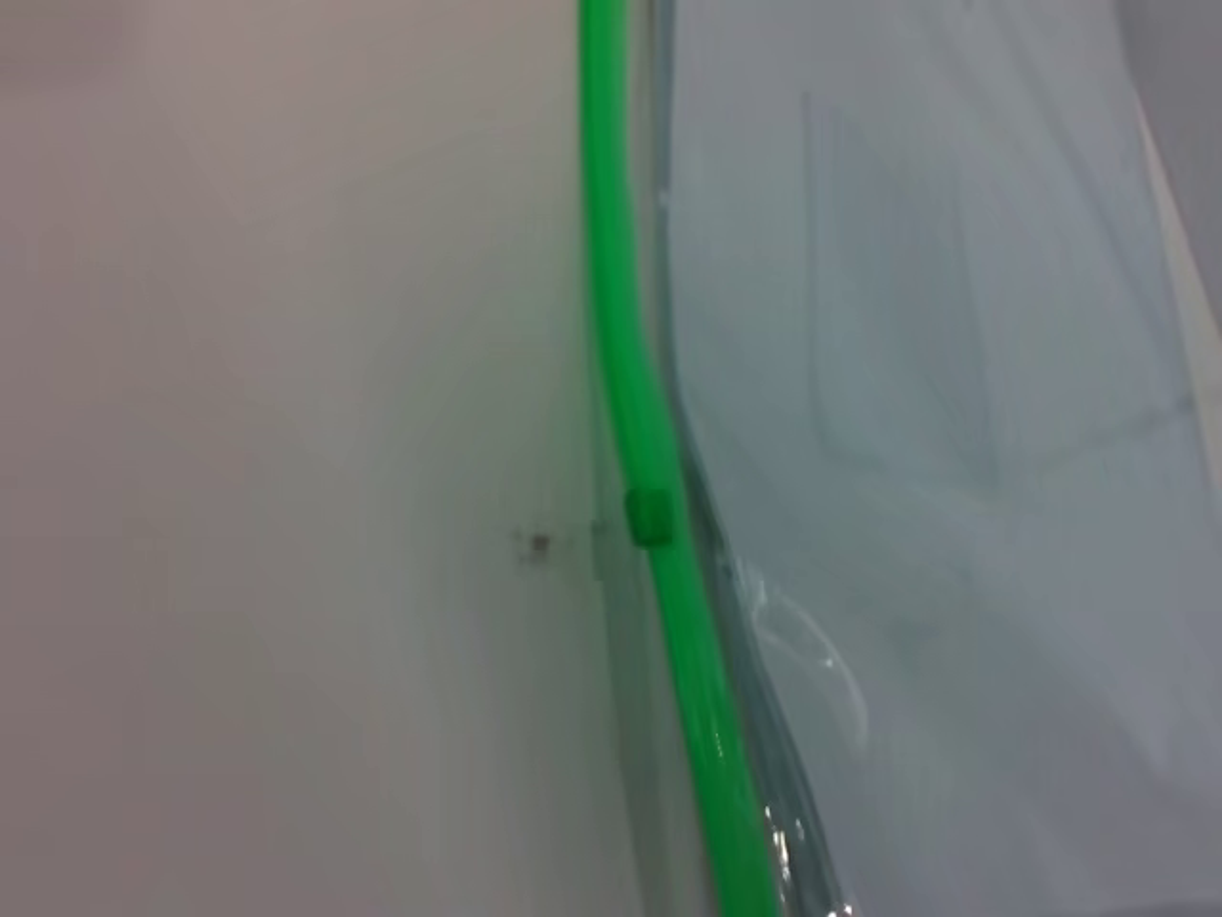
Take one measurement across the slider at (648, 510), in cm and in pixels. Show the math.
Actual span ≈ 1.1 cm
Edges: (645, 488), (654, 547)
Span in the image = √((654 − 645)² + (547 − 488)²) = 60 px
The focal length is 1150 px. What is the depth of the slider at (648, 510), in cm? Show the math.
Distance from the camera = focal length × actual span / span in the image = 1150 × 1.1 / 60 = 21.1 cm
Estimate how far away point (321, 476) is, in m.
0.18
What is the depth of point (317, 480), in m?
0.18
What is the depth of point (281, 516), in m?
0.18
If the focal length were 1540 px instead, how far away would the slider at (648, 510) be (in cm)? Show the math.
Distance from the camera = focal length × actual span / span in the image = 1540 × 1.1 / 60 = 28.2 cm
